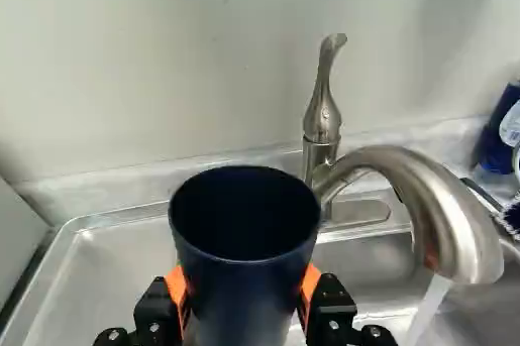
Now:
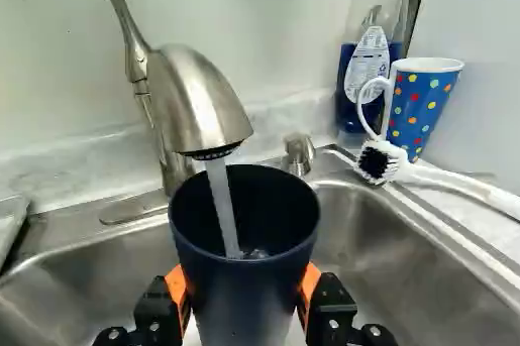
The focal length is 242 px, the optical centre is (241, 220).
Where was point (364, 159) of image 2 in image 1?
[511, 212]
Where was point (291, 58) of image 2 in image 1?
[447, 90]
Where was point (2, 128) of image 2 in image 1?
[172, 144]
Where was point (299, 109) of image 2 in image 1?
[439, 140]
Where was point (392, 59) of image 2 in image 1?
out of view
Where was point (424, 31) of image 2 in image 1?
out of view
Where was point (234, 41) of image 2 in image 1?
[394, 75]
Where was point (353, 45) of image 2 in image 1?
out of view
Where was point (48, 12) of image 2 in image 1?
[235, 51]
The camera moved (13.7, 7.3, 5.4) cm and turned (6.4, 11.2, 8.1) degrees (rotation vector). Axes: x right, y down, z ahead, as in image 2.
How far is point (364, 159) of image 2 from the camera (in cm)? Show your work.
Match in image 1: (511, 212)
Lens distortion: too large to triangulate
Estimated depth ≈ 36.7 cm
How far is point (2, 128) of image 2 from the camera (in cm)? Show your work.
Match in image 1: (172, 144)
Lens distortion: too large to triangulate
Estimated depth ≈ 34.7 cm
